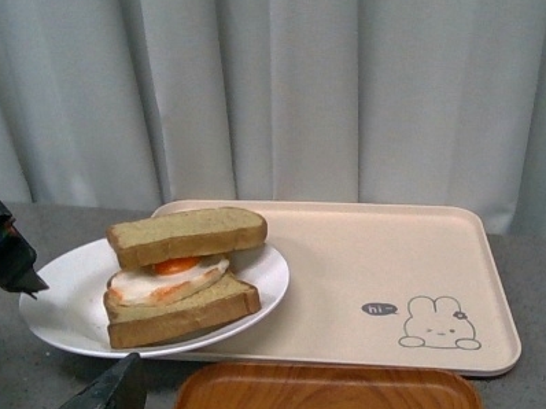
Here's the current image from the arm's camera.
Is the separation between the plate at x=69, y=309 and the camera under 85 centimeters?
yes
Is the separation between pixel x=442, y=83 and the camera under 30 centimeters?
no
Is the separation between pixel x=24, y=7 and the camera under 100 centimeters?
yes
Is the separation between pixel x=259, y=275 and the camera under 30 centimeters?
no
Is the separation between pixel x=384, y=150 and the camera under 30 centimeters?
no
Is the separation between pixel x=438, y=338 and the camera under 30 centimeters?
no
